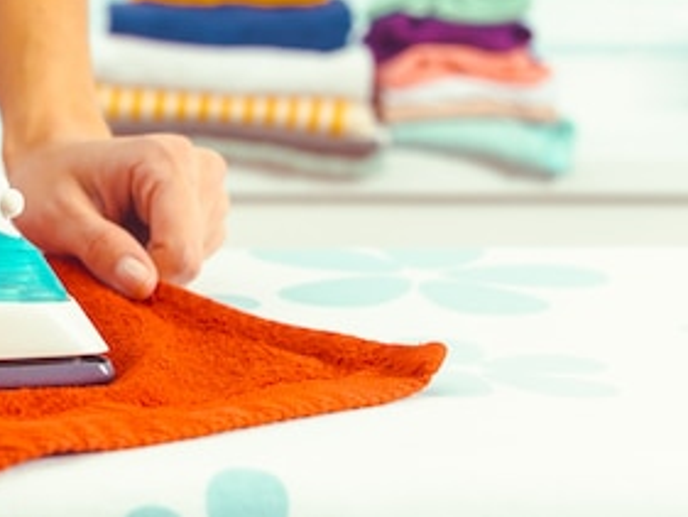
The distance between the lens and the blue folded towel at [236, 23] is 263.7 centimeters.
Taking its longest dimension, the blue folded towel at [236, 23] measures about 24.1 centimeters.
